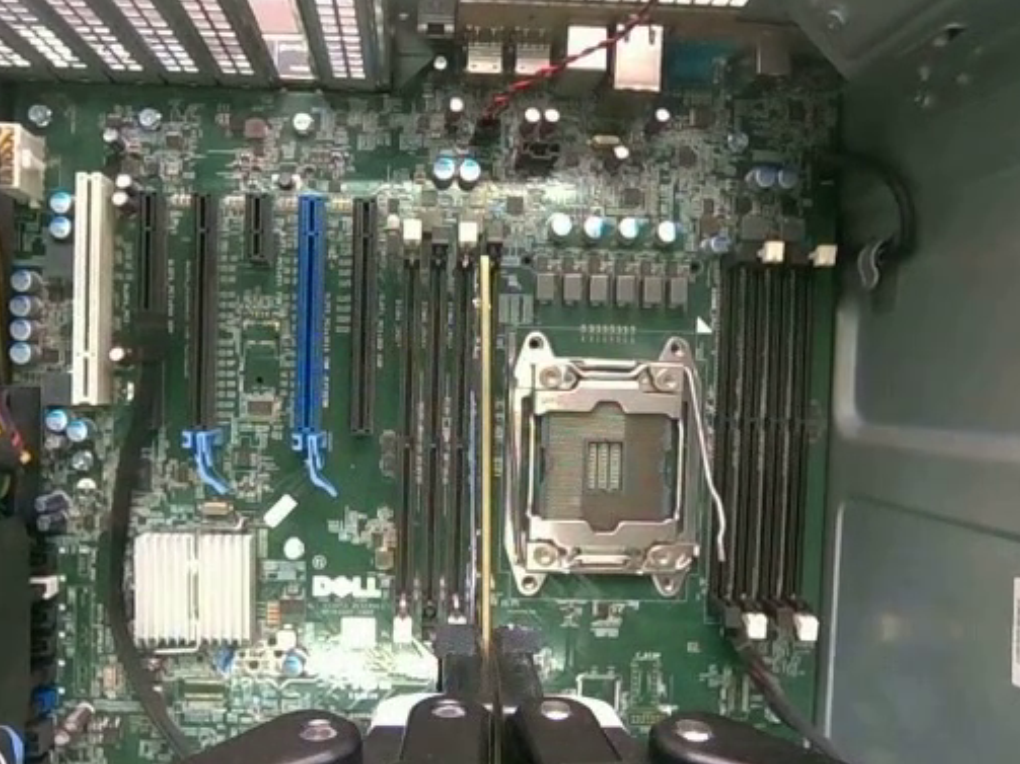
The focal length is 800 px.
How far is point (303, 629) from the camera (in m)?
0.315
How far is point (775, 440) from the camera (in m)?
0.317
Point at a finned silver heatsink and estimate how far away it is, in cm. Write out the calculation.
Position in the image: (193, 578)
Opposite edges: (134, 588), (254, 588)
Size in the image = 254 - 134 = 120 px
True size: about 4.6 cm
Depth = focal length * true size / size in the image = 800 * 4.6 / 120 = 30.7 cm
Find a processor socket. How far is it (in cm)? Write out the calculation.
Position in the image: (603, 463)
Opposite edges: (599, 574), (605, 361)
Size in the image = sqrt((605 - 599)^2 + (574 - 361)^2) = 213 px
True size: about 8.4 cm
Depth = focal length * true size / size in the image = 800 * 8.4 / 213 = 31.5 cm
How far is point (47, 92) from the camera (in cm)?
30.5
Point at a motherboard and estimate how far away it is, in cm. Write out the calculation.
Position in the image: (337, 473)
Opposite edges: (46, 446), (826, 413)
Size in the image = sqrt((826 - 46)^2 + (446 - 413)^2) = 781 px
True size: about 30.4 cm
Depth = focal length * true size / size in the image = 800 * 30.4 / 781 = 31.1 cm
